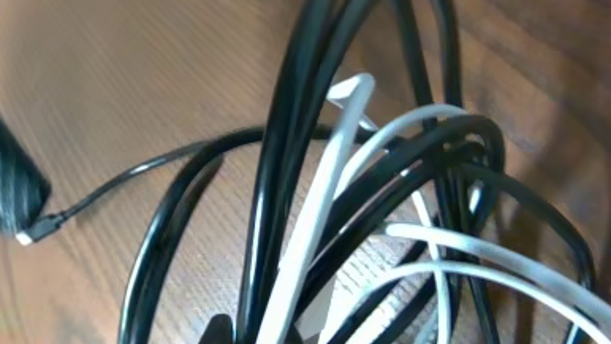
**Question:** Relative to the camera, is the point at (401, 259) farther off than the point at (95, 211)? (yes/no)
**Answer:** No.

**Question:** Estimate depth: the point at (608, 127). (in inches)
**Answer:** Its depth is about 7 in.

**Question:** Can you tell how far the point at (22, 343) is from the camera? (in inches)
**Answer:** It's 12 in away.

